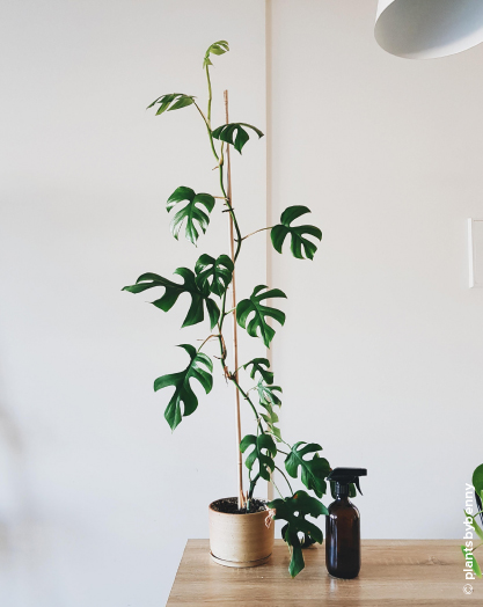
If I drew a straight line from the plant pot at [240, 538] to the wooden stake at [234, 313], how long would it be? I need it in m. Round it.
Around 0.4 m.
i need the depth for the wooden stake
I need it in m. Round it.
The wooden stake sits about 1.7 m away.
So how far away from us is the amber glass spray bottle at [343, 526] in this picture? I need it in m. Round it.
Estimated at 1.6 m.
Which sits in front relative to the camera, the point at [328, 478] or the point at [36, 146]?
The point at [328, 478] sits closer.
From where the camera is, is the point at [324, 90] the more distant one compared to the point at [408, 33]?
yep
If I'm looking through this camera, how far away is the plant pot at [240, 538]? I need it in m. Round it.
It's about 1.6 m away.
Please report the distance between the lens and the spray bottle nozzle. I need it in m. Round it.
1.6 m.
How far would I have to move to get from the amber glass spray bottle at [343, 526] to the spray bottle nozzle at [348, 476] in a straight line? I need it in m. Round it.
roughly 0.1 m
